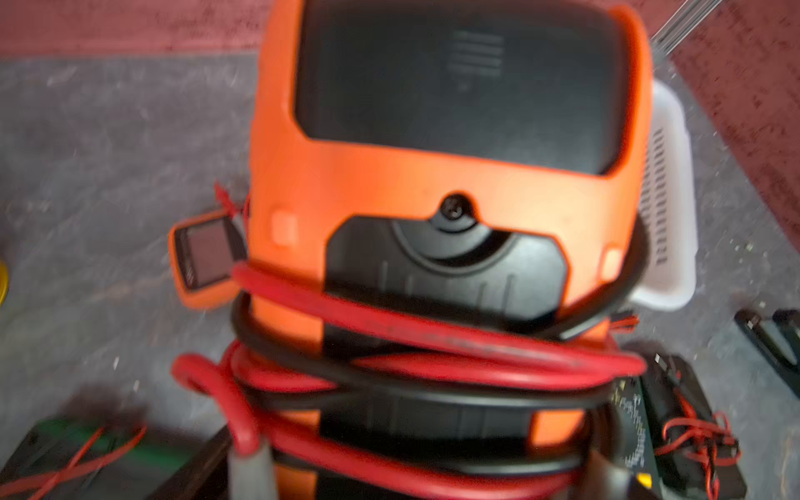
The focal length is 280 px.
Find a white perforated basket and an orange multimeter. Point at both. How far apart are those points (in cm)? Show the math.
White perforated basket: at (665, 290), depth ≈ 26.8 cm
Orange multimeter: at (206, 240), depth ≈ 26.3 cm
Offset across the image ≈ 43.7 cm
Depth offset = 26.8 - 26.3 = 0.5 cm
Distance = sqrt(offset across the image^2 + depth offset^2) = sqrt(43.7^2 + 0.5^2) = 43.7 cm
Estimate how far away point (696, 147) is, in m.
0.460
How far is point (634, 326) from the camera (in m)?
0.344
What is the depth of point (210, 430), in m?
0.251
